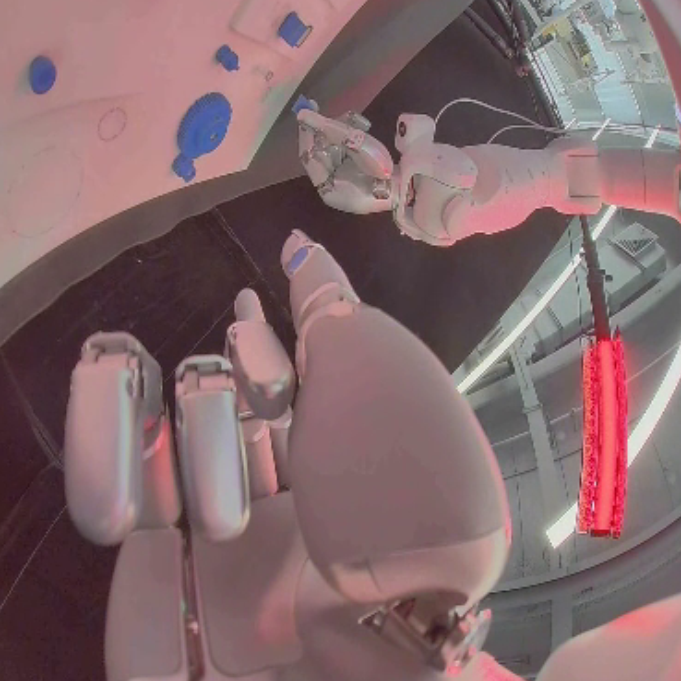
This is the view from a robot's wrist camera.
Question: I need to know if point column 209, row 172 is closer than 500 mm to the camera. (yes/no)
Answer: Yes.

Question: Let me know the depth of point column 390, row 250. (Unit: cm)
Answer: 107.2 cm.

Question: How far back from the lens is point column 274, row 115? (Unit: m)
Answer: 0.293 m.

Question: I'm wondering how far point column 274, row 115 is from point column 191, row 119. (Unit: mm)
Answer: 166 mm.

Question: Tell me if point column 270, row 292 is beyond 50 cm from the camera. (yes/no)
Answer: Yes.

